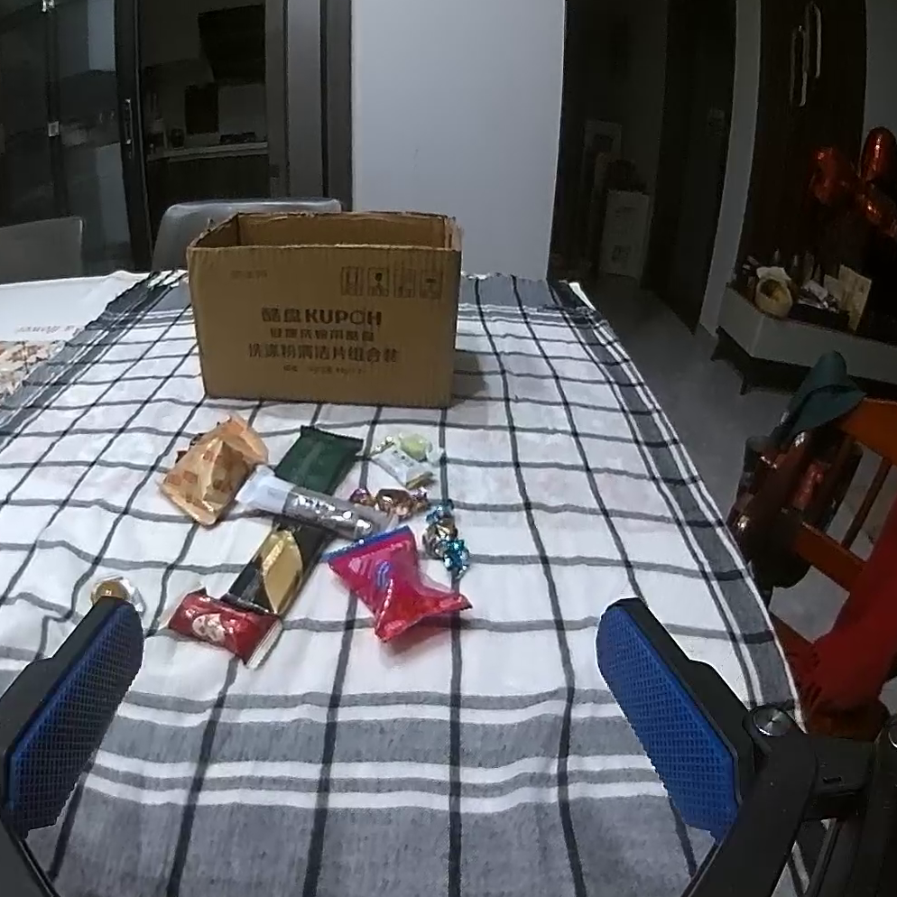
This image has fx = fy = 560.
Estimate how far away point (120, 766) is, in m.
0.219
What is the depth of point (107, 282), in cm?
88.4
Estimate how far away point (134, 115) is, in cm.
149.7
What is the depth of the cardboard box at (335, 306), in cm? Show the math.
True span ≈ 22.6 cm
Edges: (192, 299), (456, 312)
Span in the image = √((456 - 192)² + (312 - 299)²) = 264 px
Distance = focal length · true span / span in the image = 560 · 22.6 / 264 = 47.9 cm
